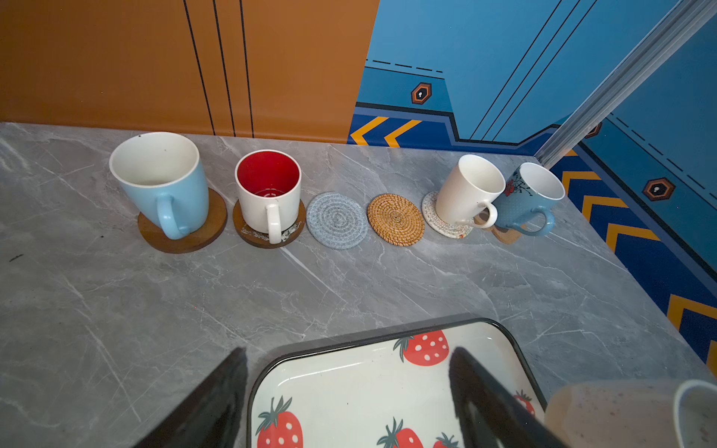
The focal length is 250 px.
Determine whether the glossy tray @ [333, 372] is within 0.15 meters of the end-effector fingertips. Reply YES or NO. NO
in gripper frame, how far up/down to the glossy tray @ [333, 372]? 0.196 meters down
